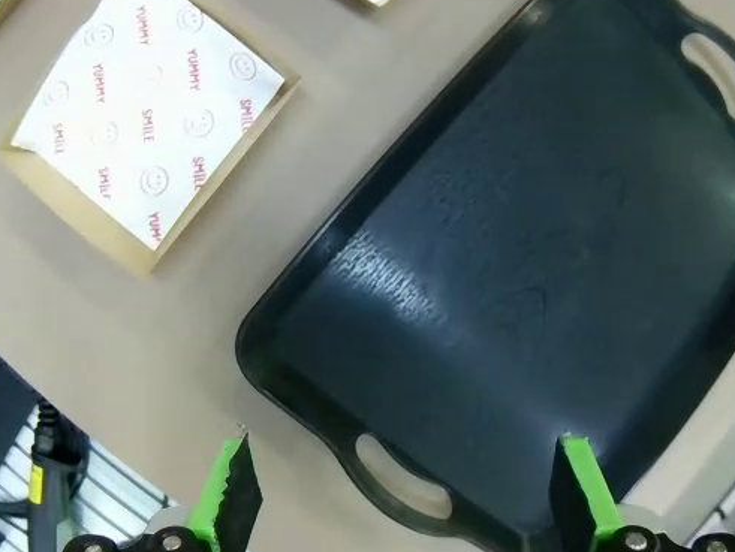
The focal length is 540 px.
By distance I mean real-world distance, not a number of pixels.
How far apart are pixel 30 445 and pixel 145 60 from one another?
0.39m

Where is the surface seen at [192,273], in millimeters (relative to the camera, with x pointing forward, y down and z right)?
(319, -2, -107)

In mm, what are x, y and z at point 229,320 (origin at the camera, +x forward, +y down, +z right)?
(325, 27, -85)

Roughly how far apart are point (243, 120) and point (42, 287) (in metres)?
0.17

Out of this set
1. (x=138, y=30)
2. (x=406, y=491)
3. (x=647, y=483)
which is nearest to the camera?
(x=138, y=30)

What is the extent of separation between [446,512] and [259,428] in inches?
5.35

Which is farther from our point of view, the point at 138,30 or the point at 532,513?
the point at 532,513

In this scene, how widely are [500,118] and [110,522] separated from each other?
50.7cm

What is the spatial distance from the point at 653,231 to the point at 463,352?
0.542ft

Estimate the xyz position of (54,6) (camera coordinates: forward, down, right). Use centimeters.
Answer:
(28.8, -18.1, -20.9)

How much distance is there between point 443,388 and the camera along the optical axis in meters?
0.34

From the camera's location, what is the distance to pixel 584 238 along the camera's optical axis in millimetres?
342

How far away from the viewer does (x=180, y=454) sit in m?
0.33

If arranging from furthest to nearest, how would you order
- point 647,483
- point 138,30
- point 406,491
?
point 647,483 → point 406,491 → point 138,30

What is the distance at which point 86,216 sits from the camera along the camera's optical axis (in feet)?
0.96

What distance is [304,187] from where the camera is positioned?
323 mm

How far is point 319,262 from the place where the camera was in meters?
0.32

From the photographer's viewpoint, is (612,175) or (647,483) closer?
(612,175)

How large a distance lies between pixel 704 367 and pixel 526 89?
0.802 ft

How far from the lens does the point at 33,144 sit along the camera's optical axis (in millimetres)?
290

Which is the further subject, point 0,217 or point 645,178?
point 645,178

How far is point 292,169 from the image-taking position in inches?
12.63

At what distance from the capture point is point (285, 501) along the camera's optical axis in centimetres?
34.0
